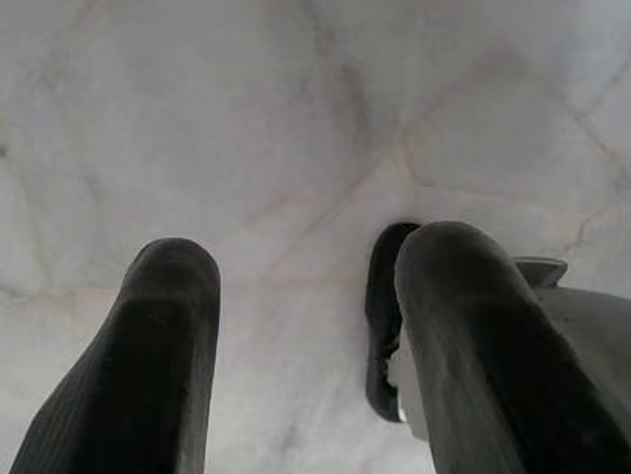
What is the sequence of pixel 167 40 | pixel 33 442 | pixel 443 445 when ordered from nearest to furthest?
pixel 33 442, pixel 443 445, pixel 167 40

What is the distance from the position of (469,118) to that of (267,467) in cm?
41.3

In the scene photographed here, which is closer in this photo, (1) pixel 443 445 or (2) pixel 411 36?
(1) pixel 443 445

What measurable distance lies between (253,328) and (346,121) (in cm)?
22.9

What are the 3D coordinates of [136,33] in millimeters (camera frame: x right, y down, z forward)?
(-178, -202, 602)

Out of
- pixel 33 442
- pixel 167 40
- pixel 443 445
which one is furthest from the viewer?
pixel 167 40

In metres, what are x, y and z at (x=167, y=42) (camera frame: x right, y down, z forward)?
(-0.147, -0.193, 0.605)

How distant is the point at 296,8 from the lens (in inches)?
23.84

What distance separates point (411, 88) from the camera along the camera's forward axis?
61.7 centimetres

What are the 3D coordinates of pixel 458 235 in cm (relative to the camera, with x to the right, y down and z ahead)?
(2.2, 0.0, 9.9)

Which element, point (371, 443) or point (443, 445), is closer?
point (443, 445)

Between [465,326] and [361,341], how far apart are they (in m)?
0.571

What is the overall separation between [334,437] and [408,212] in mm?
246

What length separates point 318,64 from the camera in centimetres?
61.1

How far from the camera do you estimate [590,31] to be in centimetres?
62.3

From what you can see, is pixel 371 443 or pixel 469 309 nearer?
pixel 469 309

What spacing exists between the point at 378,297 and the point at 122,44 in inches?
14.05

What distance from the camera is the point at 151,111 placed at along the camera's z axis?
0.614m

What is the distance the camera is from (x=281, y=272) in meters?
0.632

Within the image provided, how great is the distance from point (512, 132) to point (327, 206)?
0.196 metres

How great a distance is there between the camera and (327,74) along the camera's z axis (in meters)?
0.612

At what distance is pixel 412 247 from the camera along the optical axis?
0.334 ft

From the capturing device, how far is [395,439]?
0.652 metres
